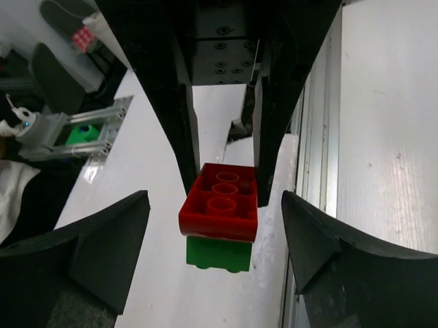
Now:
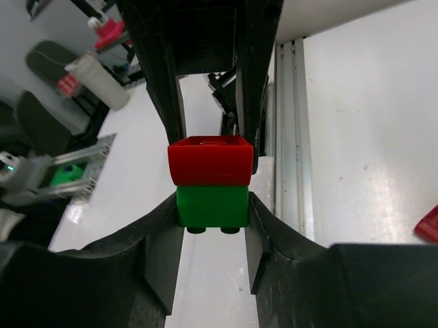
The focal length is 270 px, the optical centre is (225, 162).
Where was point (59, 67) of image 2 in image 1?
[74, 20]
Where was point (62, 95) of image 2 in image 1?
[77, 49]
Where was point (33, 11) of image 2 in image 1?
out of view
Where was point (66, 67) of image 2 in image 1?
[84, 21]
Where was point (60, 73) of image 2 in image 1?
[75, 26]
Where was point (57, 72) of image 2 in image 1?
[72, 25]
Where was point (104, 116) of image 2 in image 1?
[121, 76]
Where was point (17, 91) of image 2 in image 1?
[32, 43]
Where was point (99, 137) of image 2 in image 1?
[116, 98]
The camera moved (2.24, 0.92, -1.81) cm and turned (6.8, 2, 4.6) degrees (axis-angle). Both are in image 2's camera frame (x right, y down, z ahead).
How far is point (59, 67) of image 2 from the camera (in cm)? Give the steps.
Match in image 1: (74, 20)
Lens distortion: small
Corrected for the turn = (74, 20) rotated by (-6.8, -2, -4.6) degrees = (60, 68)
Disparity in x = 60 - 59 = 1 px, too small to triangulate
Depth by eye: about 242.2 cm
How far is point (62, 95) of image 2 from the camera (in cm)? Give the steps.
Match in image 1: (77, 49)
Lens distortion: small
Corrected for the turn = (77, 49) rotated by (-6.8, -2, -4.6) degrees = (63, 95)
Disparity in x = 63 - 62 = 1 px, too small to triangulate
Depth by eye: about 250.7 cm
